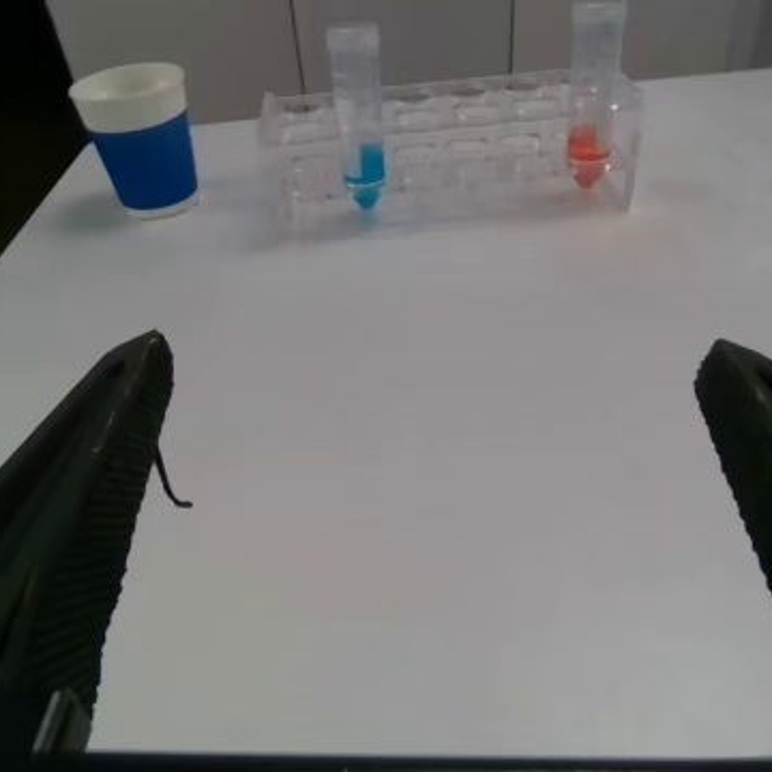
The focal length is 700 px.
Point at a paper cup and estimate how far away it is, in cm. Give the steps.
Location: (116, 121)
Endpoints: (124, 67), (143, 216)
Apparent span = sqrt((143 - 124)^2 + (216 - 67)^2) = 150 px
Physical span: about 10.5 cm
Distance from the camera = focal length * physical span / apparent span = 700 * 10.5 / 150 = 49.0 cm
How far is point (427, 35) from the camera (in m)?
1.26
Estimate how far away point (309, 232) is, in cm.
46.7
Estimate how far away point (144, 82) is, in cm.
49.1
